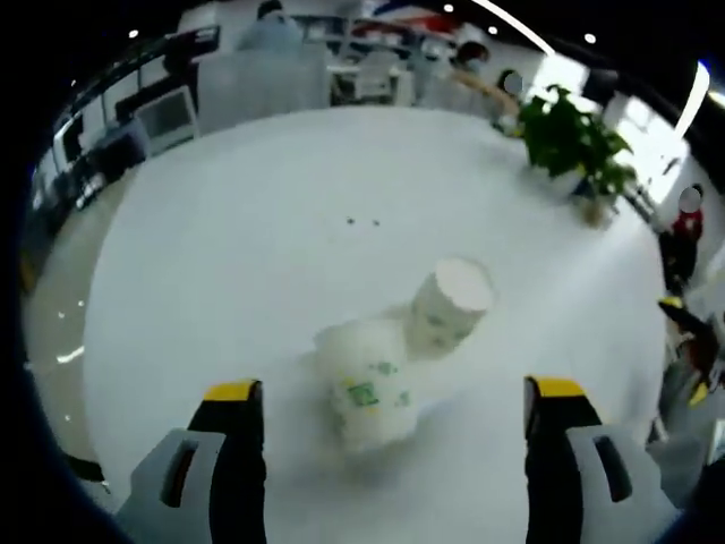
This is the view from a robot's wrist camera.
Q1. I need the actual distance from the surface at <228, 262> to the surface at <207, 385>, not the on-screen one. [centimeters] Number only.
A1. 14.6

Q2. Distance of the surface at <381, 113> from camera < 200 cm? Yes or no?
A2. yes

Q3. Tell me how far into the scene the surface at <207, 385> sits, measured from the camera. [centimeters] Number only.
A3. 16.0

